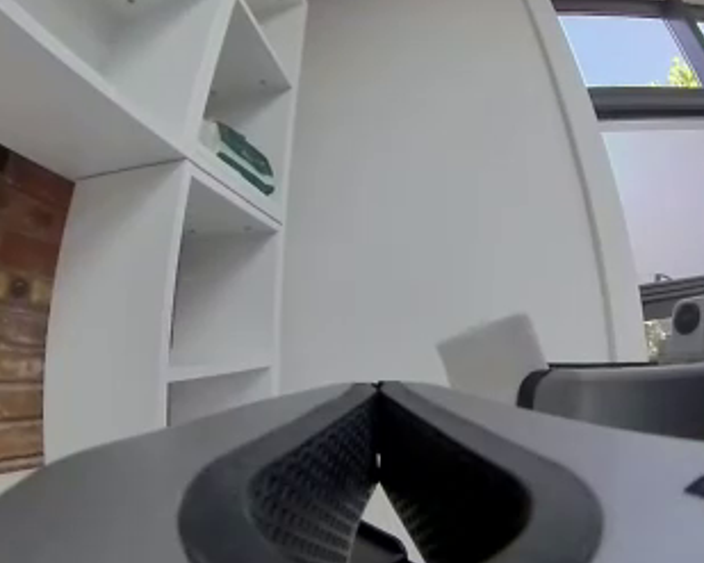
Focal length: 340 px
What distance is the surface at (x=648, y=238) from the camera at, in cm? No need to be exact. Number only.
118
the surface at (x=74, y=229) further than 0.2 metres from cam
Yes
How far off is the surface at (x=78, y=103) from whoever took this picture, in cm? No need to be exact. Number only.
27
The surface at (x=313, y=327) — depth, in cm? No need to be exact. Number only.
99
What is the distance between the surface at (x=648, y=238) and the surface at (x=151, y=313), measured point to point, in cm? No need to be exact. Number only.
171
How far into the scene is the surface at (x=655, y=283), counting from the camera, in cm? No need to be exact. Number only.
100
